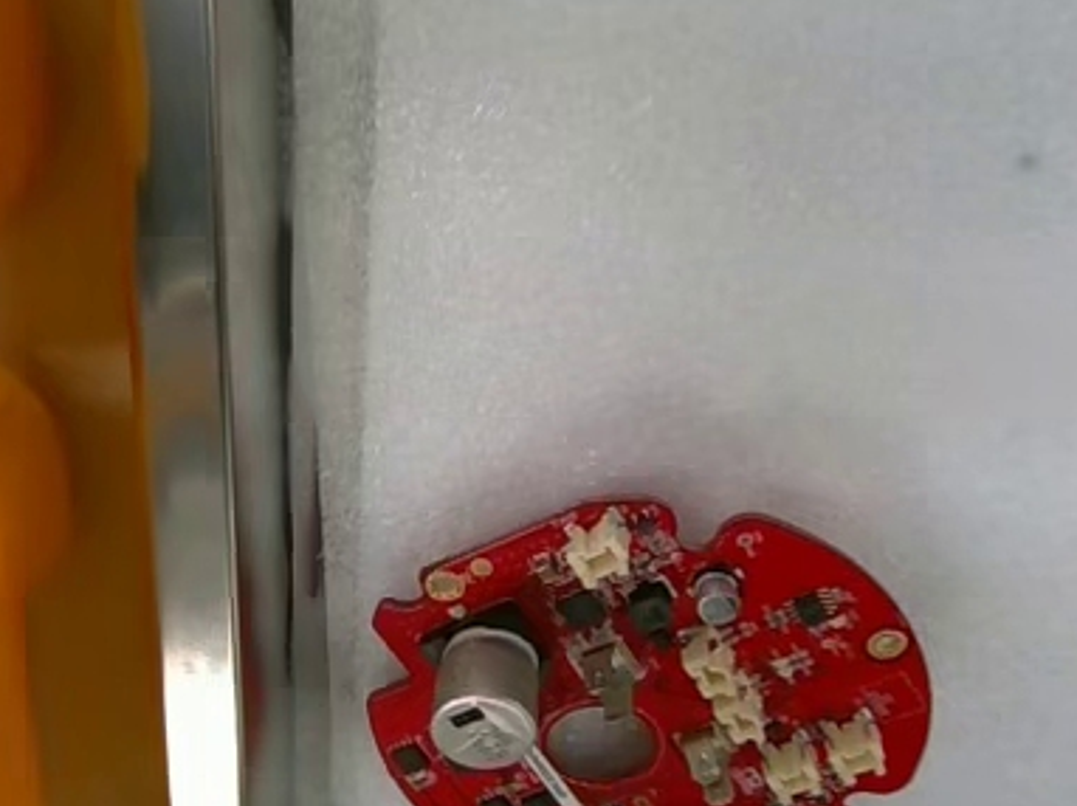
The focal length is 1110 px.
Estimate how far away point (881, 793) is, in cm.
18.6
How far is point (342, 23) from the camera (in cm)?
14.7
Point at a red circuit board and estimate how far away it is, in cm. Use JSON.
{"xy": [804, 638], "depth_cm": 17.1}
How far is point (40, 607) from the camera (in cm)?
18.0
